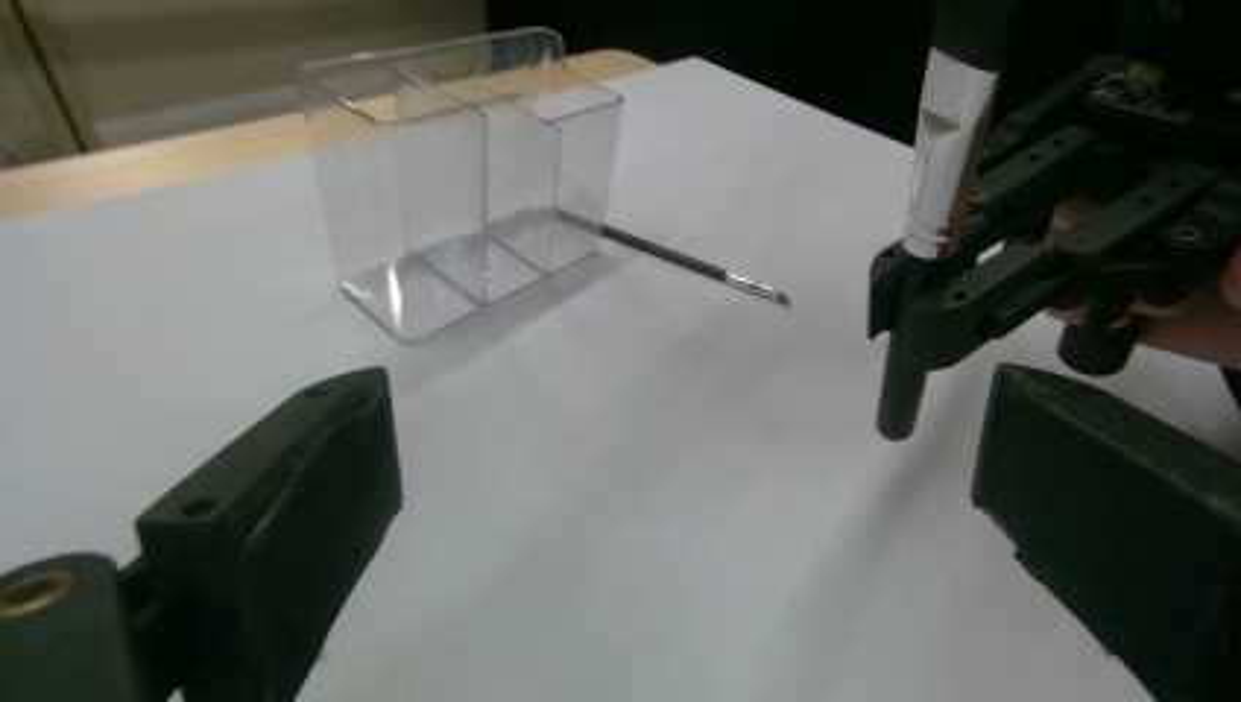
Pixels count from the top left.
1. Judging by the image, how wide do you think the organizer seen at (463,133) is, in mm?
The physical width of the organizer seen at (463,133) comes out to 131 millimeters.
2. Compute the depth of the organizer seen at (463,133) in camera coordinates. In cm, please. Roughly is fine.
The z-distance from the camera to the organizer seen at (463,133) is 23 centimeters.
